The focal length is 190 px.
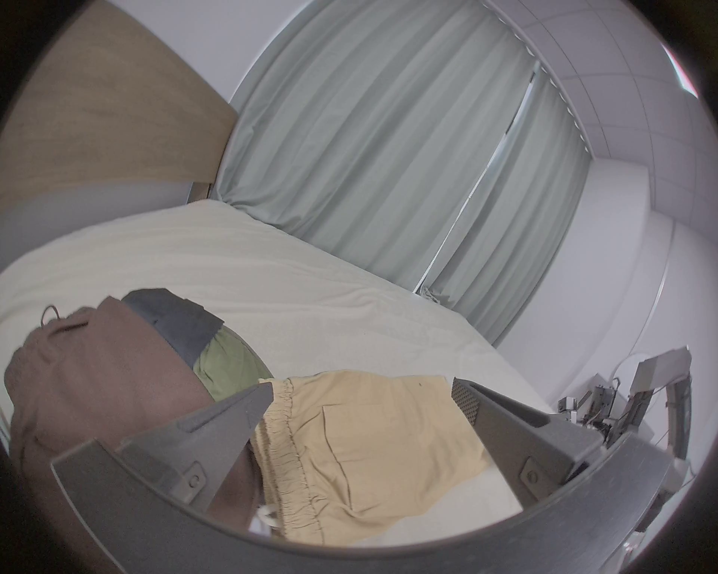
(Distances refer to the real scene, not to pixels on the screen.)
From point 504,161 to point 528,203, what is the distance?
44.5cm

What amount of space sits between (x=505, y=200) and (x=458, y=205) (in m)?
0.413

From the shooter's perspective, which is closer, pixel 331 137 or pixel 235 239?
pixel 235 239

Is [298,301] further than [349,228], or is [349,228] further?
[349,228]

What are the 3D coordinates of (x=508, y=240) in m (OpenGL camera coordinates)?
(1.227, 0.387, -1.324)

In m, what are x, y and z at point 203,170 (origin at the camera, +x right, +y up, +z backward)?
(-0.716, 0.543, -0.659)

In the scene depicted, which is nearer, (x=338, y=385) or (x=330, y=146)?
(x=338, y=385)

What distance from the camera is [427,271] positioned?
134.7cm

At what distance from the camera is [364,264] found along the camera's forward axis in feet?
4.030

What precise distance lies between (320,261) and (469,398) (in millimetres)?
840

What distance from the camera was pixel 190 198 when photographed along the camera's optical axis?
72.0 centimetres

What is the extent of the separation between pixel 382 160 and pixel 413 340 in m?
0.939

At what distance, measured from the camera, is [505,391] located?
597mm

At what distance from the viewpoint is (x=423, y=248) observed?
1.244m

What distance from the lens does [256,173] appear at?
0.851 metres

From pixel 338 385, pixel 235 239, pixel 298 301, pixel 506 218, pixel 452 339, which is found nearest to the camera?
pixel 338 385

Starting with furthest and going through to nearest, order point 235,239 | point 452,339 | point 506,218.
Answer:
1. point 506,218
2. point 452,339
3. point 235,239

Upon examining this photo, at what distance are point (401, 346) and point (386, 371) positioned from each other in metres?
0.148

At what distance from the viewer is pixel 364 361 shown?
396 millimetres

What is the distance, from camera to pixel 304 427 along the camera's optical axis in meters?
0.172

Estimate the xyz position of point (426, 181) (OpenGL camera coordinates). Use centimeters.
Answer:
(40.2, 63.5, -103.6)

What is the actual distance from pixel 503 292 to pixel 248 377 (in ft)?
6.454

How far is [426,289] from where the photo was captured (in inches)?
55.99
